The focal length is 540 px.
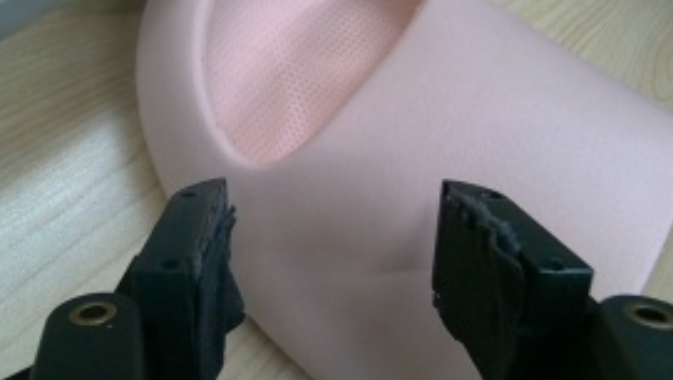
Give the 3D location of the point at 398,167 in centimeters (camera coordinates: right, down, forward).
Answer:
(1.3, -0.5, 12.3)

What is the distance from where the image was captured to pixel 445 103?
0.127 metres

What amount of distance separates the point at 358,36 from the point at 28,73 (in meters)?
0.094

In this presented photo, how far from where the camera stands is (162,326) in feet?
0.231

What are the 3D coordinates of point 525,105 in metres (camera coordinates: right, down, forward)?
(0.042, -0.019, 0.127)

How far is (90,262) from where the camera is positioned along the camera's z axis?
135mm

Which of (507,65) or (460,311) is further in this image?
(507,65)

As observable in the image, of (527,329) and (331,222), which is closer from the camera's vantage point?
(527,329)

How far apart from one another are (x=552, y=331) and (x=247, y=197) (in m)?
0.073

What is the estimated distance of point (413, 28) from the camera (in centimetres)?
13.6

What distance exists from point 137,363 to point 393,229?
0.072 metres

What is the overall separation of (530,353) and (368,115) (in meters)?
0.066

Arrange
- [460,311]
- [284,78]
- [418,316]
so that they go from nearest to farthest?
[460,311]
[418,316]
[284,78]

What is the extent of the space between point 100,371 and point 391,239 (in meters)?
0.075

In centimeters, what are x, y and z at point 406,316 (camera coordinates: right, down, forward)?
(1.6, 2.9, 12.5)

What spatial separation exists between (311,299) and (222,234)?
0.045m

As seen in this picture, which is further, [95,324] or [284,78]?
[284,78]

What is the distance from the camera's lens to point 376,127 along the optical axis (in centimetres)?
12.5

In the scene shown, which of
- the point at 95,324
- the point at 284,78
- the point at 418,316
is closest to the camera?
the point at 95,324

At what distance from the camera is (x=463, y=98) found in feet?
0.420

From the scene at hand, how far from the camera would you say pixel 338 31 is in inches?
6.41

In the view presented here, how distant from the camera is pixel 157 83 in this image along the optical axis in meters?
0.130

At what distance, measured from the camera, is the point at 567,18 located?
271 millimetres
